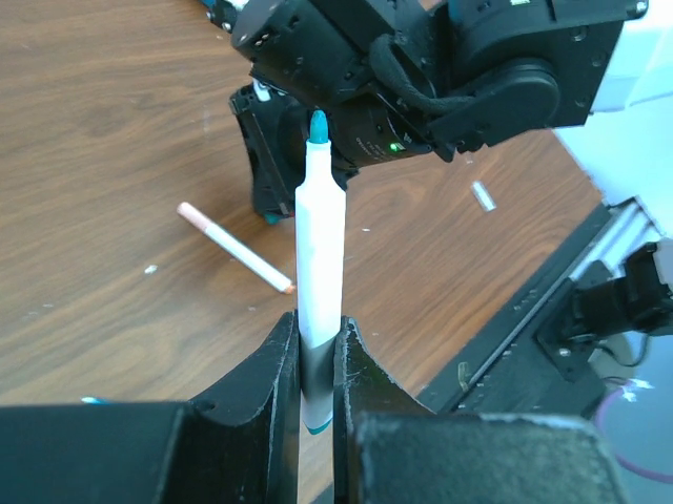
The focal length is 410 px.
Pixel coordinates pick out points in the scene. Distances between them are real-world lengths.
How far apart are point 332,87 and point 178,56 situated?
0.992 feet

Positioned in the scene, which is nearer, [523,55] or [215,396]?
[215,396]

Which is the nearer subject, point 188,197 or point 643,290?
point 188,197

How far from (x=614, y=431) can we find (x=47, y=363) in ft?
1.883

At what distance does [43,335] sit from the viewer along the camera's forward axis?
0.939 feet

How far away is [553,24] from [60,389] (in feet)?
1.161

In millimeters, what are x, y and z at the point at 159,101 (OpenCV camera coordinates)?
(-177, -149, 392)

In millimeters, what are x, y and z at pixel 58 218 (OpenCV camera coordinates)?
(-223, -29, 317)

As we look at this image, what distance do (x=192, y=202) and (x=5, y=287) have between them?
0.491 ft

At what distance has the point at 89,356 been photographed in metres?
0.293

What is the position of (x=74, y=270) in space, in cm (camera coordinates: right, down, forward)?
(-20.5, 1.1, 30.9)

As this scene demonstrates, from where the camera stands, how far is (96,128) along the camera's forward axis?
356mm

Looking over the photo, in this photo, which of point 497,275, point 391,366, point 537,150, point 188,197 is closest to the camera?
point 188,197

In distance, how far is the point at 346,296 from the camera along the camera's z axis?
1.308 ft

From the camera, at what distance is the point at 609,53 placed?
167 millimetres

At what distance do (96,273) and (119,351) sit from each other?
64 millimetres

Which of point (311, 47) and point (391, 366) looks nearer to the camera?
point (311, 47)

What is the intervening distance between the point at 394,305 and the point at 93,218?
282 millimetres

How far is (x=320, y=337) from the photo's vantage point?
0.118m

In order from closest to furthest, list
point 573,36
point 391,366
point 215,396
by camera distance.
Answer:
point 215,396 < point 573,36 < point 391,366

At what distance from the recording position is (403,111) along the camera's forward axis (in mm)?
211

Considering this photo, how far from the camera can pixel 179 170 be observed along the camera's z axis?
0.374m

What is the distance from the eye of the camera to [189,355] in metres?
0.321
